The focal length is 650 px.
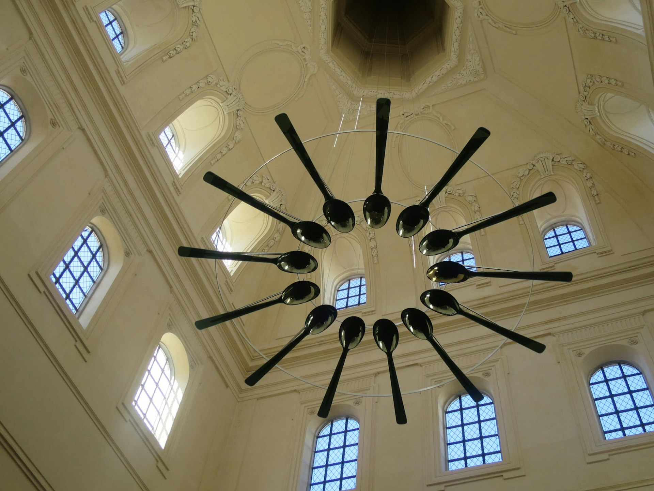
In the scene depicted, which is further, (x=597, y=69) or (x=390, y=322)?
(x=597, y=69)

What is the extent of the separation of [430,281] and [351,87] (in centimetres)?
465

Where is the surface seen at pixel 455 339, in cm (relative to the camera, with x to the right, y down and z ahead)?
(235, 171, 1193)

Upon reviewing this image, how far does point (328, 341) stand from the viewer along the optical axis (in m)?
13.0

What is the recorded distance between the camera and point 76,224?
30.7 feet

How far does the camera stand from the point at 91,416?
8938 mm

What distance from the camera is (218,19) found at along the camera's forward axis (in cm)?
1212

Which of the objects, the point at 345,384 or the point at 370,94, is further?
the point at 370,94

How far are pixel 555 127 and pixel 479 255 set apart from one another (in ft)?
10.1

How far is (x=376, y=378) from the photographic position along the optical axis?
12.0 metres

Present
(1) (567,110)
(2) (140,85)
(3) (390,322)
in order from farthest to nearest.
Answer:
(1) (567,110) > (2) (140,85) > (3) (390,322)

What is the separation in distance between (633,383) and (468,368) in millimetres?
2589

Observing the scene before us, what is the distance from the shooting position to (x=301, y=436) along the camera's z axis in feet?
37.6

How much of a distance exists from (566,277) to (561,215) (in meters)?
8.41

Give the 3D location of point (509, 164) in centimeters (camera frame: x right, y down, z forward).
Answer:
(388, -171, 1388)

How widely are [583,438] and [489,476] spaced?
1.45m

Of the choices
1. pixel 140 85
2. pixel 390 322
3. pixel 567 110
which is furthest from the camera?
pixel 567 110

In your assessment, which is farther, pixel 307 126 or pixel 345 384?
pixel 307 126

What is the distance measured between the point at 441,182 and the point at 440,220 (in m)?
9.19

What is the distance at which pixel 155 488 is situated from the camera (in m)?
9.95

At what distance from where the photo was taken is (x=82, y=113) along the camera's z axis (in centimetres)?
992

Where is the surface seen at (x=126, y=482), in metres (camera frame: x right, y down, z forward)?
(-2.88, 3.39, 9.35)

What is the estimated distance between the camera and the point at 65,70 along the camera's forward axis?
31.8 feet
